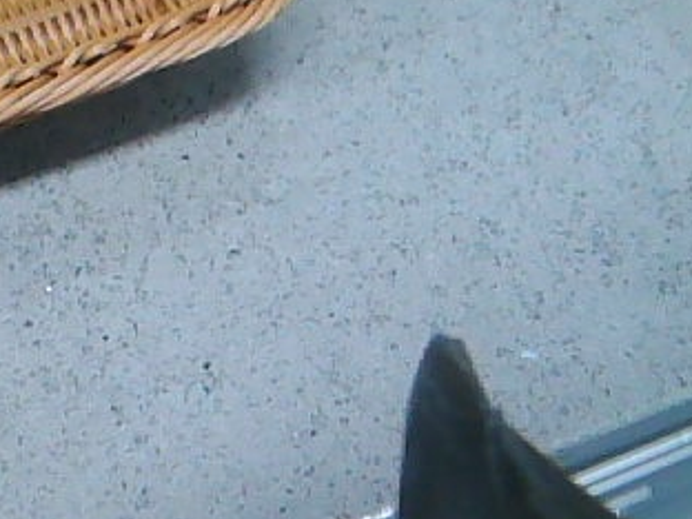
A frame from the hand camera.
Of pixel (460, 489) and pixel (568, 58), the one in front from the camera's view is pixel (460, 489).
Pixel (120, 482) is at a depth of 33.1 cm.
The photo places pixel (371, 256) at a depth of 37.3 cm.
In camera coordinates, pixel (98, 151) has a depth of 37.7 cm.
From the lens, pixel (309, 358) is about 35.5 cm away.
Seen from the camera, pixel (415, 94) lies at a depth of 40.2 cm.
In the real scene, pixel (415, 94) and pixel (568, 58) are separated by 6.0 cm, point to point.
